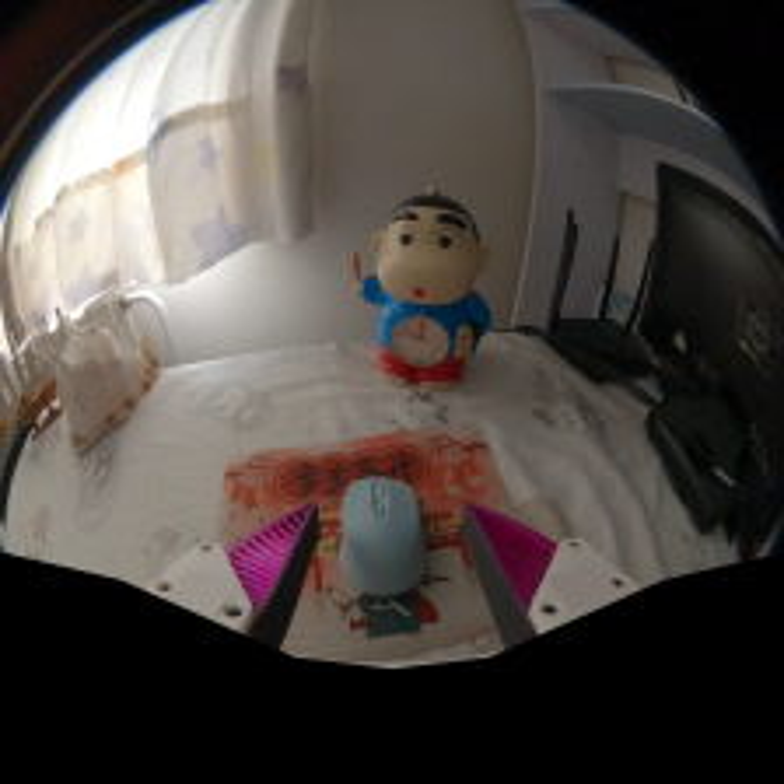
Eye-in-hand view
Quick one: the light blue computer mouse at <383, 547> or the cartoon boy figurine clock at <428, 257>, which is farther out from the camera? The cartoon boy figurine clock is deeper.
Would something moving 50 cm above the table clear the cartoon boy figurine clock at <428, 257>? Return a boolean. true
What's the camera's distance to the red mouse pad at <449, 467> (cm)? The depth is 28.1 cm.
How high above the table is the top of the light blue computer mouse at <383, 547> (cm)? It reaches 3.9 cm.
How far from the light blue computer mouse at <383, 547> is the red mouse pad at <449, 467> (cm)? It's about 11.7 cm.
